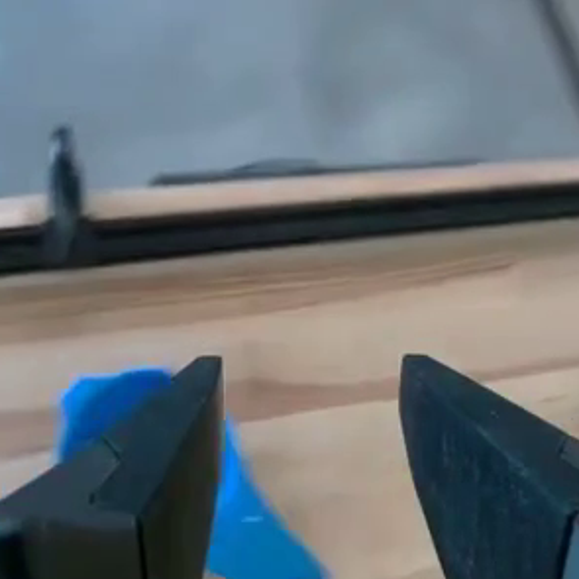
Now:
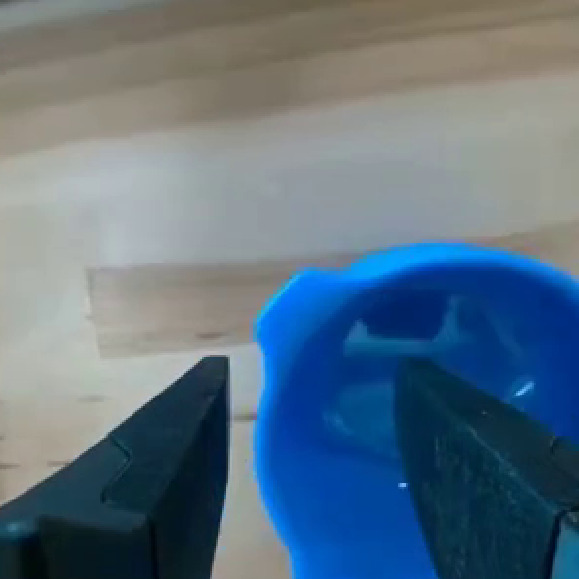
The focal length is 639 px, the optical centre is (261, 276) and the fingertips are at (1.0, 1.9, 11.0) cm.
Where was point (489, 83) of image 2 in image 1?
[171, 326]
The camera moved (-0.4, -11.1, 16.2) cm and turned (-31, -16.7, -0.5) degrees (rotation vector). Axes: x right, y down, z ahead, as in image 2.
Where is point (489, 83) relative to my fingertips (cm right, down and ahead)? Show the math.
Same point in image 1: (171, 326)
Lens distortion: small
Without the rotation = (171, 326) rotated by (31, 16.7, 0.5) degrees = (365, -46)
Parallax in y = -46 - 83 = -129 px
Pixels from centre = -46 - 276 = -322 px
Depth = (focal length · move down - pixels from centre · move ahead) / parallax = (639 · (-11.1) - (-322) · 16.2) / (-129) = (-7092.9 - (-5216.4)) / (-129) = -1876.5 / (-129) = 14.5 cm
Right of the camera = (x - centre x) · depth / focal length = (489 - 261) · 14.5 / 639 = 5.2 cm
Down from the camera = (y - centre y) · depth / focal length = (83 - 276) · 14.5 / 639 = -4.4 cm
Offset = (right, down, depth) - fingertips = (5.2, -4.4, 14.5) - (1.0, 1.9, 11.0) = (4.2, -6.3, 3.5) cm
If I closed now, would that point be between the fingertips? no
